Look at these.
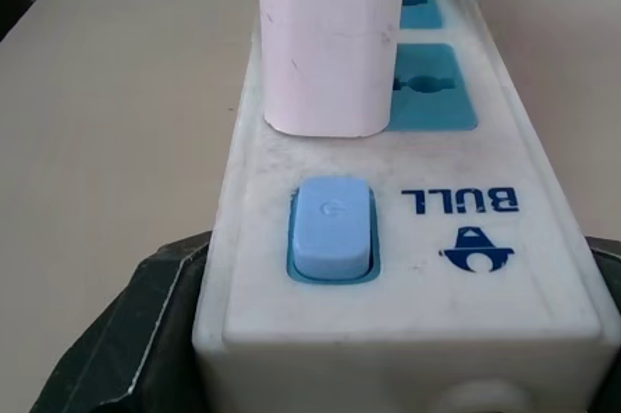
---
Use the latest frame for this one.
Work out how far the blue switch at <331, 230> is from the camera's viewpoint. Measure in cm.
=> Somewhere near 7 cm.
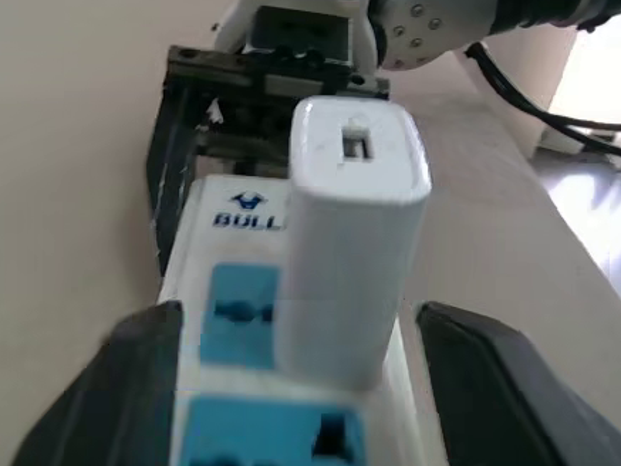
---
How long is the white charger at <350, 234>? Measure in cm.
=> It's about 6 cm long.
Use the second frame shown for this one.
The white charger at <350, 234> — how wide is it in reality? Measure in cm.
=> It's about 2 cm across.
